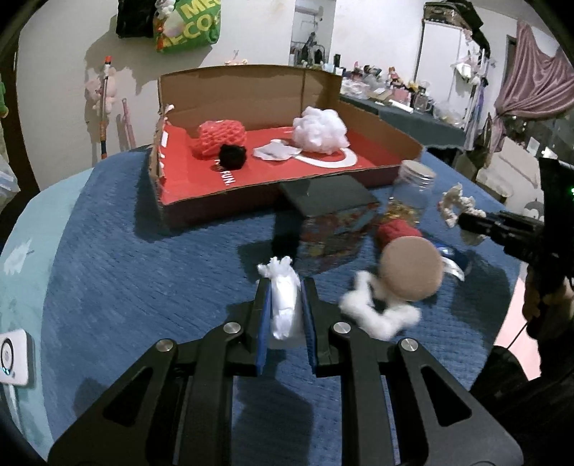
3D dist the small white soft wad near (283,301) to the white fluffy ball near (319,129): 11.3 inches
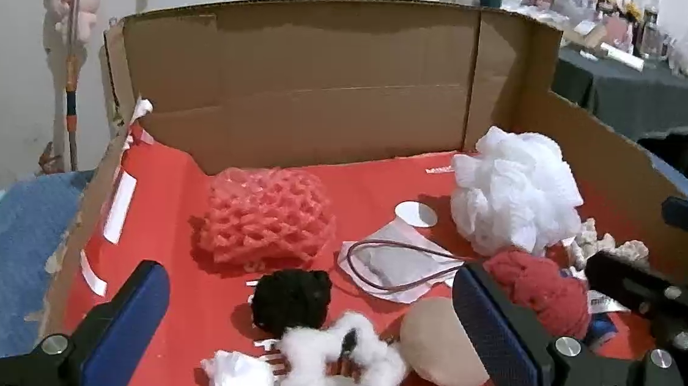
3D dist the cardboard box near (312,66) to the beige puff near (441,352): 8.3 inches
